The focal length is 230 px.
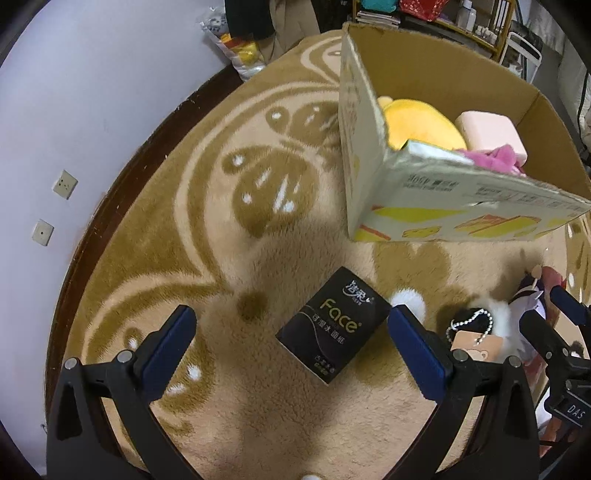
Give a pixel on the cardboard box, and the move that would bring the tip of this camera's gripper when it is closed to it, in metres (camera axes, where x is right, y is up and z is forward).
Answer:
(454, 207), offset (0.088, 0.053, -0.031)

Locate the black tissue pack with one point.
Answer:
(334, 327)

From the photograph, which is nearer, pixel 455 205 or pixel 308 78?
pixel 455 205

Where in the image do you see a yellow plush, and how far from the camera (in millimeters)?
(421, 122), 145 millimeters

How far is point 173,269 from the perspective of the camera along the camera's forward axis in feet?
0.62

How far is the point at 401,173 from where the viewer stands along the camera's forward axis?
77mm

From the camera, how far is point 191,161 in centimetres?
23.3

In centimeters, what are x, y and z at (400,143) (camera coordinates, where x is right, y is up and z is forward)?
(8.2, 7.4, 14.8)

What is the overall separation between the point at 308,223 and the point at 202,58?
1.13 m

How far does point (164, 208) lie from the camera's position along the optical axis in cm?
21.4

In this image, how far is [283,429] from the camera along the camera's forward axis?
0.13 m

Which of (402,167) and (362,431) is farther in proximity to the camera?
(362,431)

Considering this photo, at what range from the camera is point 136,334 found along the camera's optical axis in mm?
171

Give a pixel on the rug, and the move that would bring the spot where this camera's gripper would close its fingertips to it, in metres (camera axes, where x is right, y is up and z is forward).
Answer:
(155, 259), offset (-0.134, 0.017, 0.064)

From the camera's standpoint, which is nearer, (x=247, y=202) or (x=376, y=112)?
(x=376, y=112)

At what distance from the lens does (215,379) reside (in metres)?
0.14

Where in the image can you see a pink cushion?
(491,133)

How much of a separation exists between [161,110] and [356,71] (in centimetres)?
104.9

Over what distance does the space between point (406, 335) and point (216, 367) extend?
13.4 cm

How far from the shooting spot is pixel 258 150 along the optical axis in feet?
0.74

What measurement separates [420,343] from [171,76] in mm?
1151

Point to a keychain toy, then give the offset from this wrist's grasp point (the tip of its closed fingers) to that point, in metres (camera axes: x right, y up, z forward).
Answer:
(477, 329), offset (0.126, -0.025, -0.022)

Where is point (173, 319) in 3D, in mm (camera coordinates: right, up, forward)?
(-54, -35, 89)
